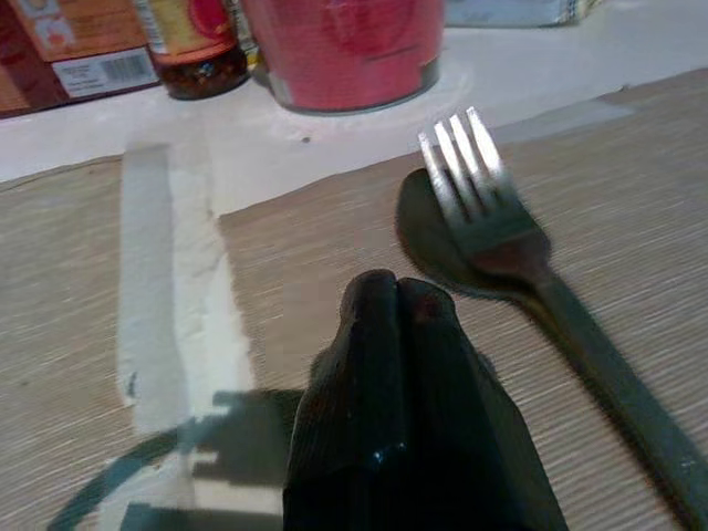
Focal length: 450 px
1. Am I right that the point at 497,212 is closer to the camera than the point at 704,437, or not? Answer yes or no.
no
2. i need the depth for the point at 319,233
0.169 meters
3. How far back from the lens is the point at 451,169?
0.152 meters
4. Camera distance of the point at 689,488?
0.088 meters
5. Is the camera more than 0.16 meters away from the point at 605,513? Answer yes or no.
no
